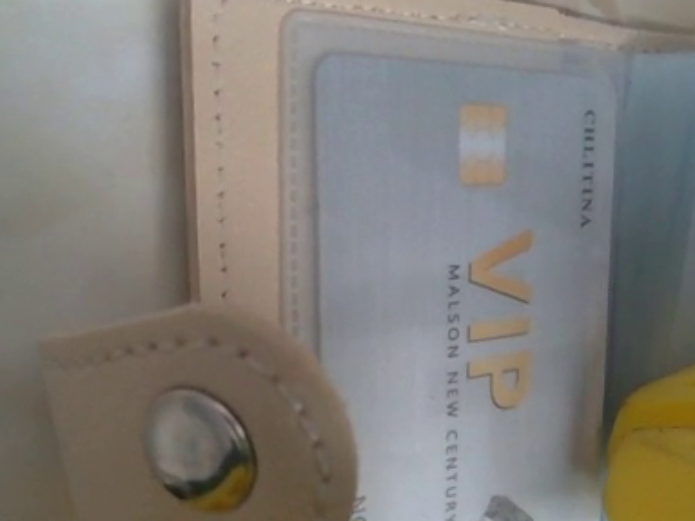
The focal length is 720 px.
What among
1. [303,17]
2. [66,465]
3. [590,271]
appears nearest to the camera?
[66,465]

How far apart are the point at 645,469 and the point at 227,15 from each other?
8.5 centimetres

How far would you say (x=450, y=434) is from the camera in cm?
10.3

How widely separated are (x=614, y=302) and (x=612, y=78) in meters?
0.037

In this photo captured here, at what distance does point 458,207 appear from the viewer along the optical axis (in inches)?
4.06

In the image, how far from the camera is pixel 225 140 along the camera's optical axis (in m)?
0.088

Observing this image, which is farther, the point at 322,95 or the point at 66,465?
the point at 322,95

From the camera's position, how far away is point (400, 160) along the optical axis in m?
0.099

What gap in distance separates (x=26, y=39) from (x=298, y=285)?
4.2 centimetres

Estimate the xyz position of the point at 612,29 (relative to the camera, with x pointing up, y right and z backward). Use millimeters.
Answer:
(39, 45, -126)

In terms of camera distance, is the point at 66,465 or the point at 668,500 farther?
the point at 668,500

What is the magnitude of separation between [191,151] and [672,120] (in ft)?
0.282

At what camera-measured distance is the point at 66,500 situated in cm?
8.0

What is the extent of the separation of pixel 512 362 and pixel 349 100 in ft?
0.149

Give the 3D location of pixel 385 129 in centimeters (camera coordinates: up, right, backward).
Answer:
(1.8, 0.5, -9.9)

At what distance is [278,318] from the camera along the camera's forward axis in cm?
9.1

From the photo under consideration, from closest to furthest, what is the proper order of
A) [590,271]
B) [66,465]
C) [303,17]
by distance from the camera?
1. [66,465]
2. [303,17]
3. [590,271]

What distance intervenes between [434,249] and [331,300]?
17mm

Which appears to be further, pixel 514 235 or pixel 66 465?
pixel 514 235

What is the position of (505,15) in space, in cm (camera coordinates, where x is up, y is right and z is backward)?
(3.7, 2.4, -11.2)

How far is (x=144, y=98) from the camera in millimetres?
83

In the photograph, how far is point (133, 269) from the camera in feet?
0.273

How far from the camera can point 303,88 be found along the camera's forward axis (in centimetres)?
9.4
